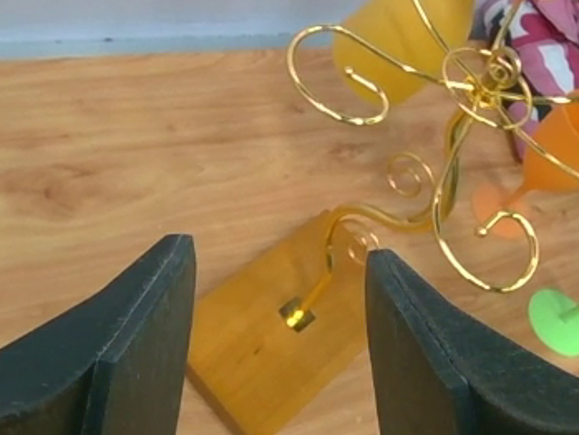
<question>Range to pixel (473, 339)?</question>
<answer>0.096 metres</answer>
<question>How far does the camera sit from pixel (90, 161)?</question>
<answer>0.646 metres</answer>
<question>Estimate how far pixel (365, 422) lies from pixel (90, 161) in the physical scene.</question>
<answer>0.332 metres</answer>
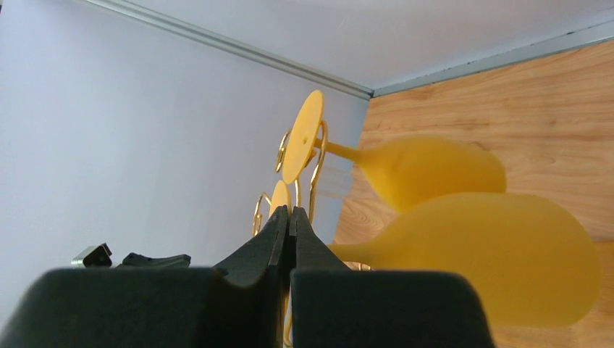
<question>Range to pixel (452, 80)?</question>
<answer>0.605 metres</answer>
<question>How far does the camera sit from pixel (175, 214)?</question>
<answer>0.862 metres</answer>
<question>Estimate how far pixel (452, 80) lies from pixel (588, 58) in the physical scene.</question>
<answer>0.235 metres</answer>
